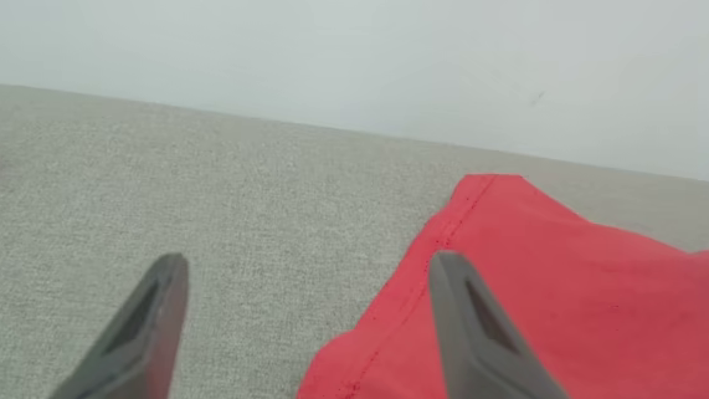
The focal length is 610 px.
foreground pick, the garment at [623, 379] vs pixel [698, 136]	garment at [623, 379]
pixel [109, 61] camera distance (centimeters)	58.4
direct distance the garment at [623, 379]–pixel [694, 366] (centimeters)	3.2
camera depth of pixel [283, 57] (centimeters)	60.0
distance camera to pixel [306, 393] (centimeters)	19.4
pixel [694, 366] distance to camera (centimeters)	22.9
